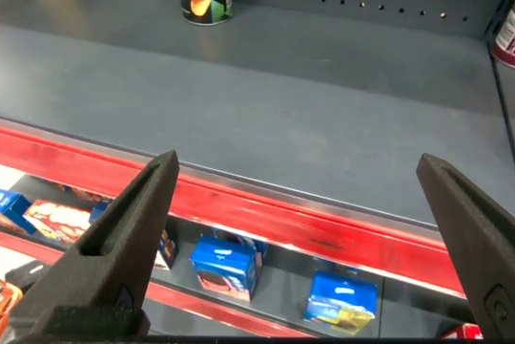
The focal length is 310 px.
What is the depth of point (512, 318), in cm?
7.4
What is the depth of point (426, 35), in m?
0.425
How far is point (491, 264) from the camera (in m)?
0.081
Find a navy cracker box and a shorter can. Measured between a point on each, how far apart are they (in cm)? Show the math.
Navy cracker box: at (341, 307), depth: about 41.8 cm
Shorter can: at (197, 15), depth: about 39.8 cm
Difference in the image plane: about 42.4 cm
Depth difference = 41.8 - 39.8 = 2.0 cm
Total distance = sqrt(difference in the image plane^2 + depth difference^2) = sqrt(42.4^2 + 2.0^2) = 42.4 cm
